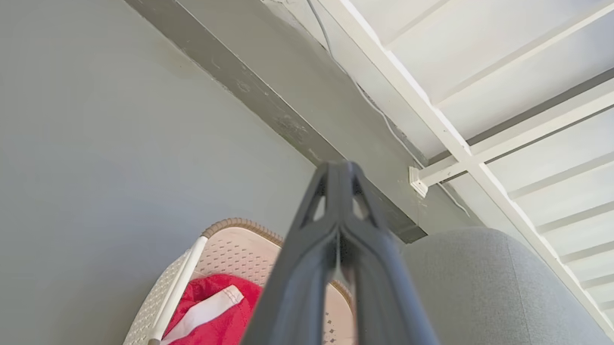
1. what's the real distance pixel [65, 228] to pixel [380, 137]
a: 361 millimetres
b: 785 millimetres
b
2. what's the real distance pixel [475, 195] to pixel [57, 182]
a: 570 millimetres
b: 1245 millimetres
b
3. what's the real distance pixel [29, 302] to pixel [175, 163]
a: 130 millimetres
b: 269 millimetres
b
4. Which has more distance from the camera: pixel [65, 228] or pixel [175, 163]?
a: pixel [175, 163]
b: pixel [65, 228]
a
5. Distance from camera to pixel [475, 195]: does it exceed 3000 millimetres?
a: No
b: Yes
a
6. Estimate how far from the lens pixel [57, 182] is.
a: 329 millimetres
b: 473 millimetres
b
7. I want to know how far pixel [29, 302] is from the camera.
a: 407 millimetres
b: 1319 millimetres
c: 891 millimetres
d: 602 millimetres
a
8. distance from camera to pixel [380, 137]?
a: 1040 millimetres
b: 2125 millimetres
a
